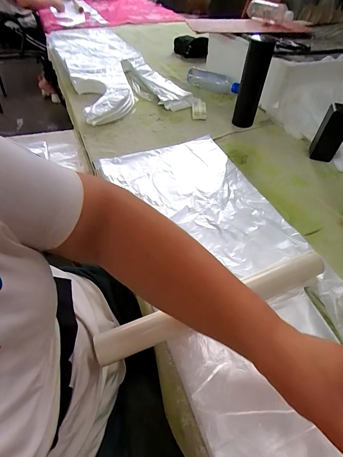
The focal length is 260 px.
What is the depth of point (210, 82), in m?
0.923
